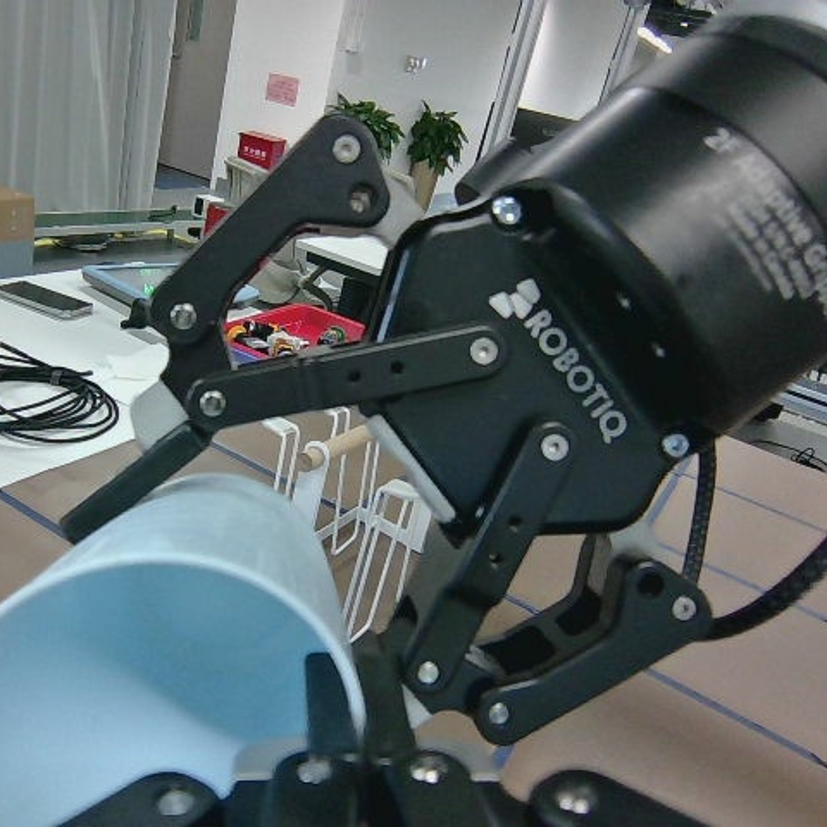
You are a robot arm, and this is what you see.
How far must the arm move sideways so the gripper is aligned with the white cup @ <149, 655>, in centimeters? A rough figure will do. left 5 cm
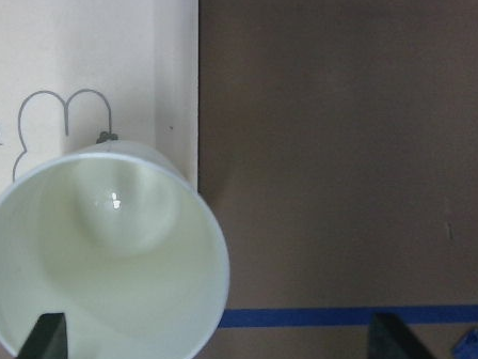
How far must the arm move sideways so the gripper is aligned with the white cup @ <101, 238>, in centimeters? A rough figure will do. left 5 cm
